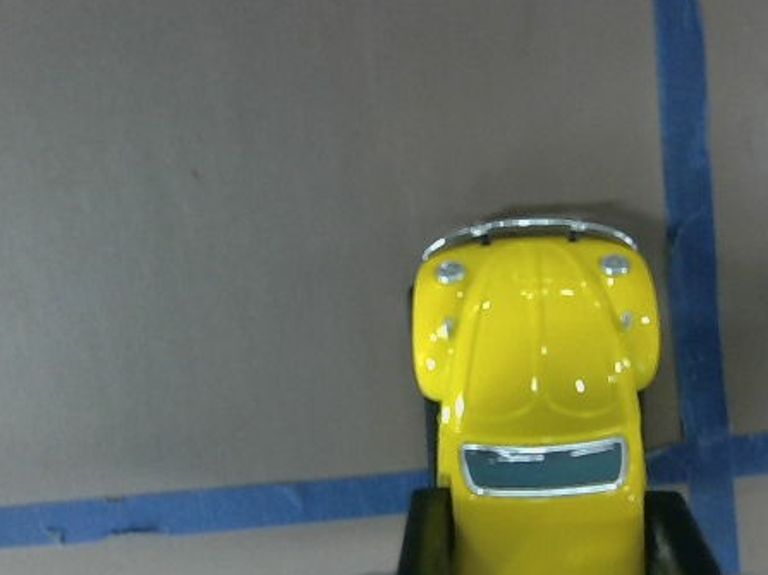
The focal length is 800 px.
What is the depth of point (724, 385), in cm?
17.5
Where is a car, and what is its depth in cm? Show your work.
Pixel: (535, 311)
Endpoints: (435, 440), (641, 440)
Size in the image = 641 - 435 = 206 px
Real size ≈ 3.8 cm
Depth = focal length · real size / size in the image = 800 · 3.8 / 206 = 14.8 cm
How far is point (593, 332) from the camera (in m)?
0.146
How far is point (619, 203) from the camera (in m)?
0.168
